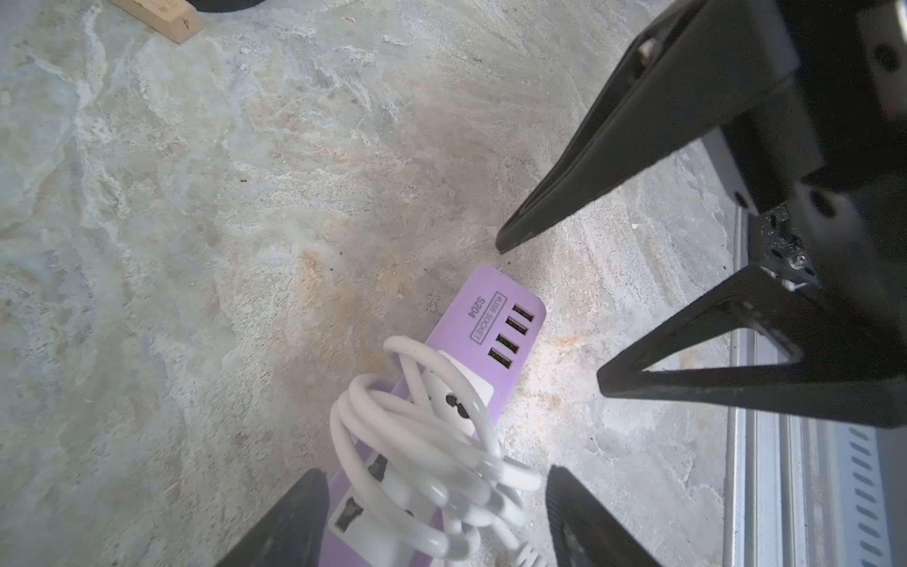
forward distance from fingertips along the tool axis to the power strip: 6.7 cm
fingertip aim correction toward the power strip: Right 2.2 cm; up 0.6 cm
